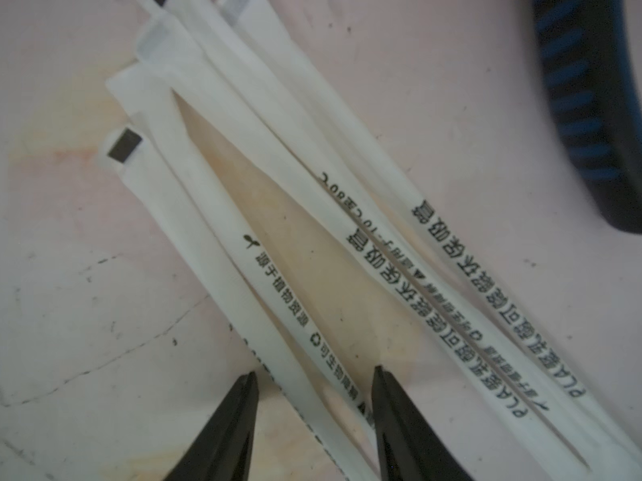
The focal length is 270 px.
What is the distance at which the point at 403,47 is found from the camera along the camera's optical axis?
0.085 m

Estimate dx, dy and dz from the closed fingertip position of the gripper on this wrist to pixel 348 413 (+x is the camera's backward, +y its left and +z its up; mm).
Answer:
(-9, -13, -12)

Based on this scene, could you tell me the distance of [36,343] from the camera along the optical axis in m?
0.090

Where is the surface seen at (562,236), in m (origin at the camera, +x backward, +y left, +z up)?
(-0.098, -0.085, 0.001)

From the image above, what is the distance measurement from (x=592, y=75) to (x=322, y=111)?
75 millimetres

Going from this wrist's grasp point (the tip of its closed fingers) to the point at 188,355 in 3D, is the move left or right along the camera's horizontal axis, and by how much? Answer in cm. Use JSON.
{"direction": "left", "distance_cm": 4.5}

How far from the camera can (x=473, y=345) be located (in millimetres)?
102

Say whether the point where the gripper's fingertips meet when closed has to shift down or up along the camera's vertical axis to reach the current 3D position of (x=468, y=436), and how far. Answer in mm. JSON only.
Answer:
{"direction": "down", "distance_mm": 22}

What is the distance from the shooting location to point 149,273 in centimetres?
8.9

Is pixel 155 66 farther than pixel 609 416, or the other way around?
pixel 609 416

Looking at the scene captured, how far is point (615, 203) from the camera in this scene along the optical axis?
0.086 meters

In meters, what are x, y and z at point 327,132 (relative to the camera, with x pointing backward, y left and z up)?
(-0.087, -0.002, 0.033)

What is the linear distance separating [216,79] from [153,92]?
0.019 meters

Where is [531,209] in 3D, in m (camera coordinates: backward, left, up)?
(-0.096, -0.073, 0.010)

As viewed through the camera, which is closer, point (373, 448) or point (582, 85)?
point (582, 85)

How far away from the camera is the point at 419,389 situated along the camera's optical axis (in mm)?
105

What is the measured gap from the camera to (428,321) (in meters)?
0.098

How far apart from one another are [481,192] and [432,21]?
5.3 centimetres

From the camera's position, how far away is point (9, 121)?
0.079m

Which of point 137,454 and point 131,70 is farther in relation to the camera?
point 137,454

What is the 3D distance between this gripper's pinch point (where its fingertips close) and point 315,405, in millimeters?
11

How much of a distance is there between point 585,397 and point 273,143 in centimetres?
14.4

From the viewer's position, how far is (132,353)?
0.093 m

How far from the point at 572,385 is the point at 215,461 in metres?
0.127

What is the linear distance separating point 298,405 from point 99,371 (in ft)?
0.235
